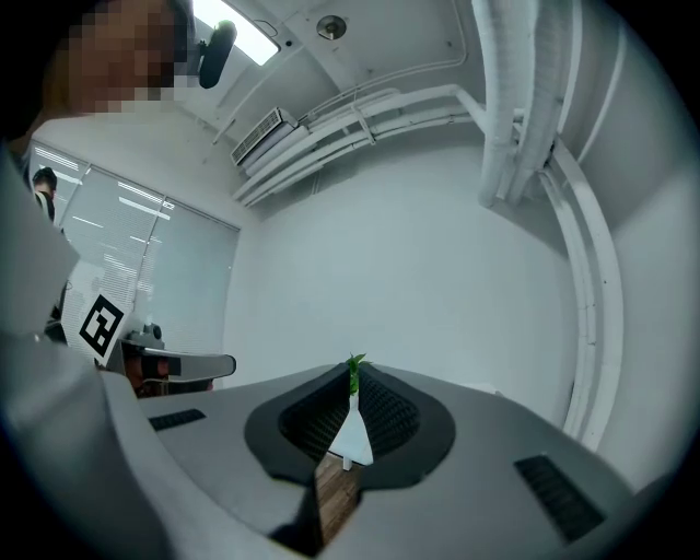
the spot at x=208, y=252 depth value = 165 cm.
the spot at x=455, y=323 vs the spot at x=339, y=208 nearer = The spot at x=455, y=323.
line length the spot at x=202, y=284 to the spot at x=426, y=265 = 235 cm.
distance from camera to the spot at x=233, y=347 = 180 cm.
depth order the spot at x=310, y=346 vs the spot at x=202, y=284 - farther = The spot at x=202, y=284.
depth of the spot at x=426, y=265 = 106 cm.
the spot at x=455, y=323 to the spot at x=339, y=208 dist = 139 cm.
